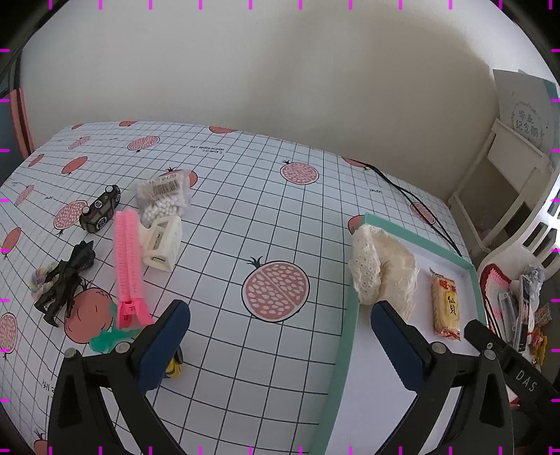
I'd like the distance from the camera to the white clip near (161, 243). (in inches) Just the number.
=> 7.1
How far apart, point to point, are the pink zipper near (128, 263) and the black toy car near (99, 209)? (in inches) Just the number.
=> 4.5
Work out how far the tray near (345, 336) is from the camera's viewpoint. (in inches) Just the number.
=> 6.9
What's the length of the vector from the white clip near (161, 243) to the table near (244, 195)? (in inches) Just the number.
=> 5.4
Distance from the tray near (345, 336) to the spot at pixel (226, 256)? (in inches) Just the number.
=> 5.6
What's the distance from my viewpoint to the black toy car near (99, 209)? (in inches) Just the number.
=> 7.6
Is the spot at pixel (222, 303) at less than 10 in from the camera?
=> Yes.
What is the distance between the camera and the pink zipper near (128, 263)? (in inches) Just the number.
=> 5.9
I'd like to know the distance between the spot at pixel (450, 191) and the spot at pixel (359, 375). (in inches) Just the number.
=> 23.5
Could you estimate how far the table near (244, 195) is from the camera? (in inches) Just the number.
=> 11.2
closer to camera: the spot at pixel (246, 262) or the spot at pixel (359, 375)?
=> spot at pixel (359, 375)
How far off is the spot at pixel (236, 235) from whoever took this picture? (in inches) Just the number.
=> 9.5
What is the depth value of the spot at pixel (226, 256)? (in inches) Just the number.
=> 8.7
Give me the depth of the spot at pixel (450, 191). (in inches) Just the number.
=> 18.6
